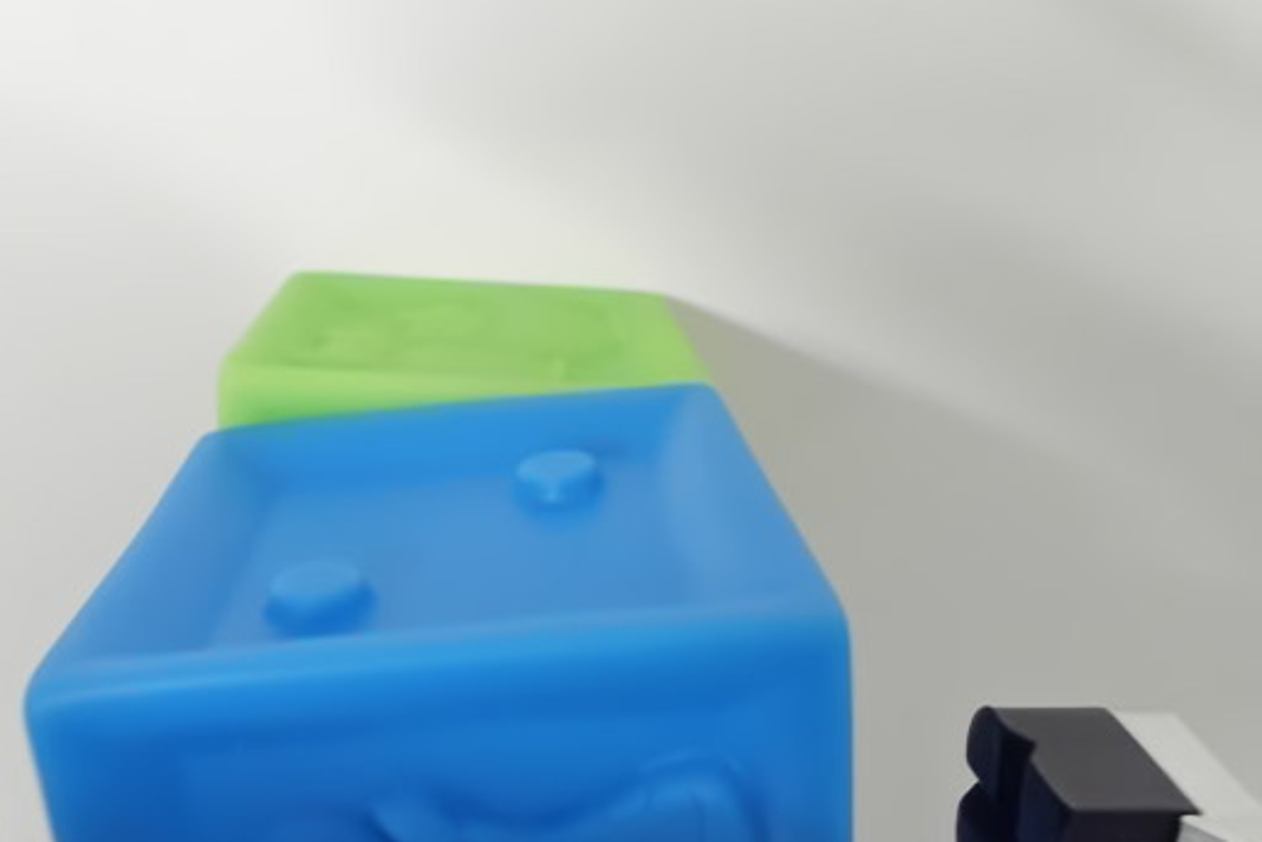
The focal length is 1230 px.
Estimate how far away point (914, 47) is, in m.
0.167
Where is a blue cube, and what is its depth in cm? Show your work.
Location: (440, 696)
Edge pixels: (30, 688), (848, 688)
Size in pixels = 848 - 30 = 818 px
Physical size ≈ 5.4 cm
Distance from the camera = focal length × physical size / size in pixels = 1230 × 5.4 / 818 = 8.1 cm
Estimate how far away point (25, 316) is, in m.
0.176
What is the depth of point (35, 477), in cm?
18.3
